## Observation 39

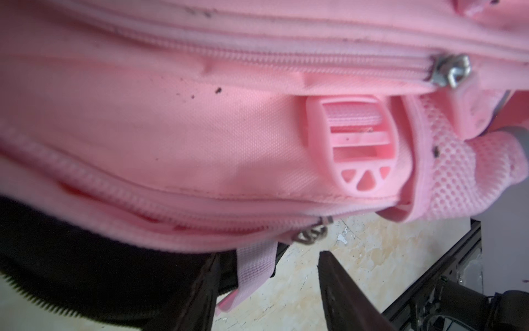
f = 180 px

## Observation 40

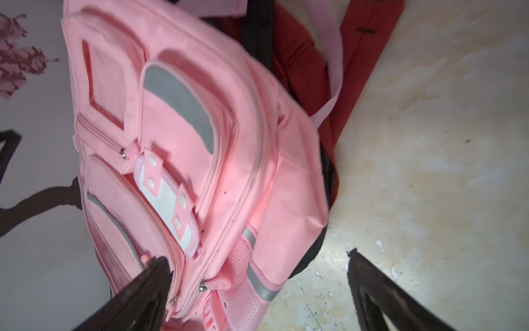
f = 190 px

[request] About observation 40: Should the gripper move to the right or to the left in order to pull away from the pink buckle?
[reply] Right.
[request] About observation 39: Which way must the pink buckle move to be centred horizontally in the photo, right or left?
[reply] Left.
